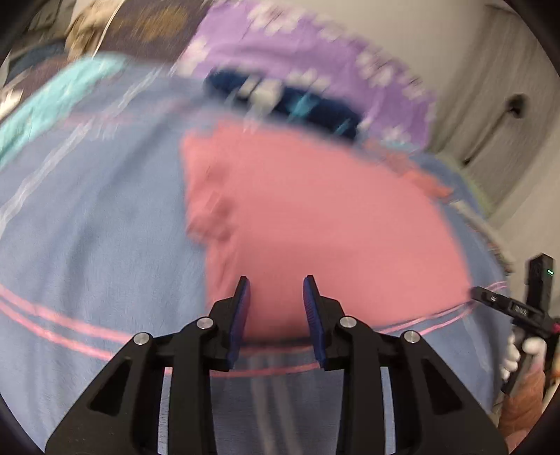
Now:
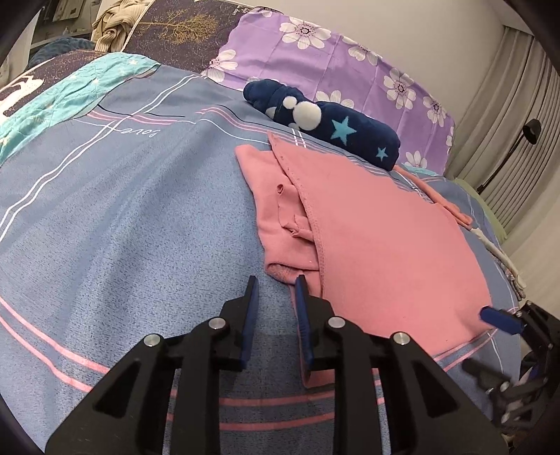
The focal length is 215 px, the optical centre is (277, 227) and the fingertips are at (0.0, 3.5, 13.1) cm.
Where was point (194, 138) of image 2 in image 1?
[144, 134]
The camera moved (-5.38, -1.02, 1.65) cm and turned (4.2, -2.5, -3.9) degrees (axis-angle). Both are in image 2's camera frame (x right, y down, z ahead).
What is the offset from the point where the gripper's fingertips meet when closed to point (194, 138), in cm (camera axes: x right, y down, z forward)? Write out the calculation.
Same point in image 1: (144, 134)
Lens distortion: too large to triangulate
Estimated depth: about 21.0 cm
Right of the camera: about -9.2 cm
Down from the camera: about -9.9 cm
Offset = (right, down, depth) - fingertips = (-9.2, -9.9, 21.0) - (0.0, 3.5, 13.1) = (-9.2, -13.4, 7.9) cm
Would closing now pinch that exact spot? no
